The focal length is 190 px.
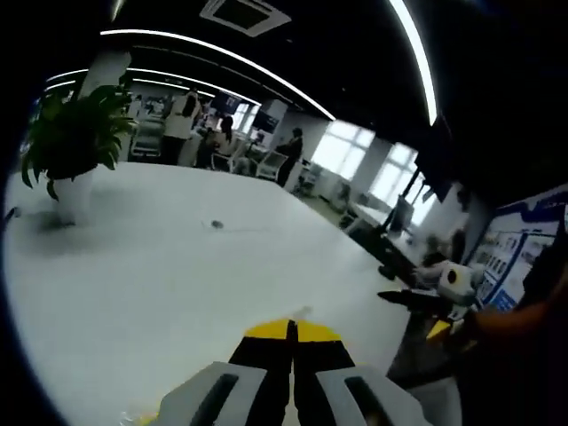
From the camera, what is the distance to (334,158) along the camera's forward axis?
196.88 inches

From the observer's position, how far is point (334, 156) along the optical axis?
5000 mm

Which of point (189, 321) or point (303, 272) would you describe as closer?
point (189, 321)

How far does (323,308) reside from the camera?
0.423 metres

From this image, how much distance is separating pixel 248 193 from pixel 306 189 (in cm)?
411.7

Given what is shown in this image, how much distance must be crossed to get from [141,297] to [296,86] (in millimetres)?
4789

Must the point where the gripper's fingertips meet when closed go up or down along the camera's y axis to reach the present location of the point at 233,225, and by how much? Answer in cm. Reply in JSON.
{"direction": "up", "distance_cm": 7.1}

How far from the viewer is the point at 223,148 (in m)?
2.523

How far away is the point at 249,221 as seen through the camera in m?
0.647

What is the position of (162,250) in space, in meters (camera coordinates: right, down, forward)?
(-0.289, 0.040, 0.341)

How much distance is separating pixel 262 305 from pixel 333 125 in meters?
5.832

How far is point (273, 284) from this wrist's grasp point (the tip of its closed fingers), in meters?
0.315

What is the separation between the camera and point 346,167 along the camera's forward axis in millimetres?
4818

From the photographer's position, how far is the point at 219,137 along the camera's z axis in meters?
2.442

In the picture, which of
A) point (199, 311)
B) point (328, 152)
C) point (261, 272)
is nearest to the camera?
point (199, 311)

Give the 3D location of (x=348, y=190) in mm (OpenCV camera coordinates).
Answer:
(1426, -1095, 4689)

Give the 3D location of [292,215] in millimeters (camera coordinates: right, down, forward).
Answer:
(-6, -81, 896)

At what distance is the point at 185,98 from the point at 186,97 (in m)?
0.035

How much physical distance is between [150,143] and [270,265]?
114.76 inches

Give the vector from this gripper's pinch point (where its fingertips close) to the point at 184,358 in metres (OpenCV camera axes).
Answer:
(-0.154, 0.129, 0.065)

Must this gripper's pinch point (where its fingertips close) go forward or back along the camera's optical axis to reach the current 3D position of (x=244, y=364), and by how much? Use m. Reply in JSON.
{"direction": "back", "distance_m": 0.064}

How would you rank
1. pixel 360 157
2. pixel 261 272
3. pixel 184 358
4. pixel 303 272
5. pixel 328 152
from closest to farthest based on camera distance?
pixel 184 358 → pixel 261 272 → pixel 303 272 → pixel 360 157 → pixel 328 152

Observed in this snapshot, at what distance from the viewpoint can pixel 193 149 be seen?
2.475 meters

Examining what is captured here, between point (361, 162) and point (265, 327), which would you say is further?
point (361, 162)

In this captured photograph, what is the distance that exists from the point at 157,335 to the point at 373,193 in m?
4.915

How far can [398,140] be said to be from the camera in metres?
3.947

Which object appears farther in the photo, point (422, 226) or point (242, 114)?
point (242, 114)
